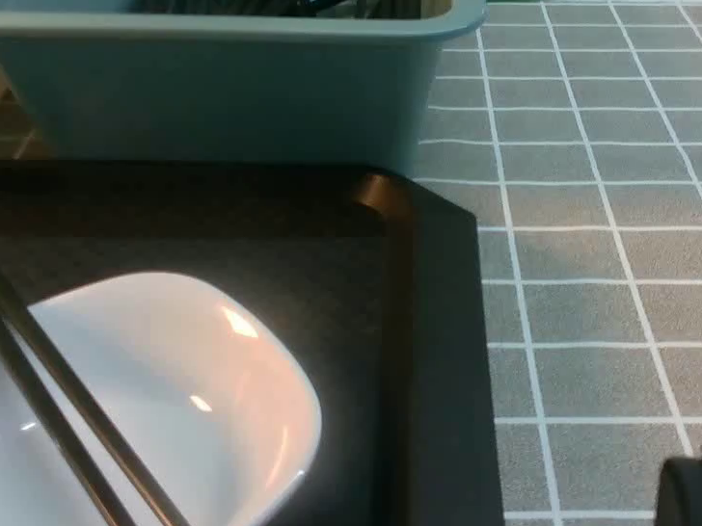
Work out whether the point at (82, 237) or the plate at (212, 410) is the more distant one. -> point at (82, 237)
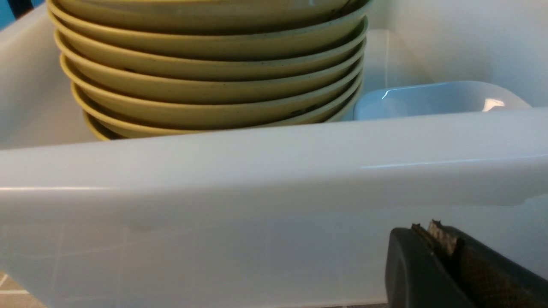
Work out whether the point at (472, 93) or the white tub at (257, 171) is the more distant one. -> point at (472, 93)
